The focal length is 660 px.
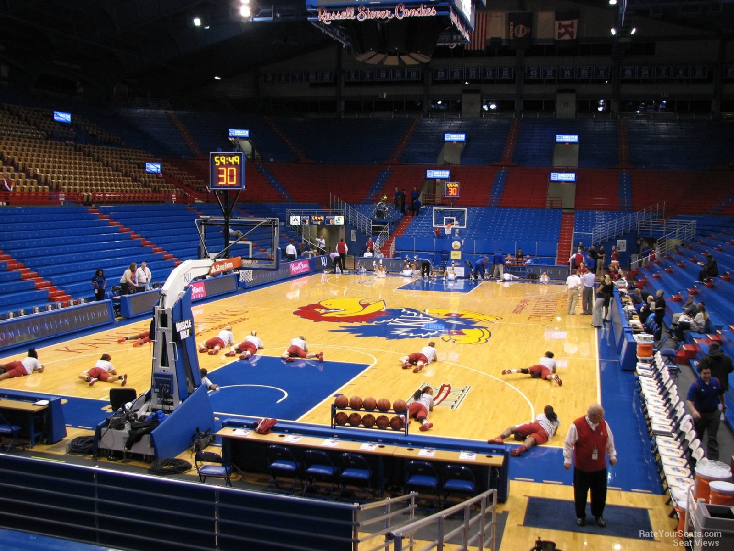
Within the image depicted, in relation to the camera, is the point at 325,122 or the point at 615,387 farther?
the point at 325,122

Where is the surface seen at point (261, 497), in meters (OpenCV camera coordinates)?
(-1.13, 2.38, 7.05)

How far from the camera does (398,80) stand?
5362cm

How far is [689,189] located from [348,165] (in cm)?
2372

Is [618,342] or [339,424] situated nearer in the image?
[339,424]

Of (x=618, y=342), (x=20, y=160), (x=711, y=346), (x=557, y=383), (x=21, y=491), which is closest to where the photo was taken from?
(x=21, y=491)

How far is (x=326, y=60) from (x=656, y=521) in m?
51.0

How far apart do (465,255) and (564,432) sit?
26.7m

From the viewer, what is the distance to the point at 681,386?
13.9 meters

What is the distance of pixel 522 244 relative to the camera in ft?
126

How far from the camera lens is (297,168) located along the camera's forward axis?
4950cm

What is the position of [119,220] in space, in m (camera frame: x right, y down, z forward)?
(-11.64, -2.58, 30.86)

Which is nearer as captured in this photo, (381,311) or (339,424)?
(339,424)

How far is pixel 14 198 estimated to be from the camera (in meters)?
27.8

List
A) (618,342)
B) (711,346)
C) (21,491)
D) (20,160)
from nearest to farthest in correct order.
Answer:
(21,491), (711,346), (618,342), (20,160)

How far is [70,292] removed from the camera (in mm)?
23547

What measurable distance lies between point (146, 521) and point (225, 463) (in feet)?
9.19

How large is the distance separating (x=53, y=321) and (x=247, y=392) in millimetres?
8340

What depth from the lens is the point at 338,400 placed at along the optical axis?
1124 centimetres

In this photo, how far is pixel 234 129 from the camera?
48.8 meters

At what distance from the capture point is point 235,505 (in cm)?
719

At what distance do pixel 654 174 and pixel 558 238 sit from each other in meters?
10.7

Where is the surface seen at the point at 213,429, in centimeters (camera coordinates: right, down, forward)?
(-280, 280, 1198)
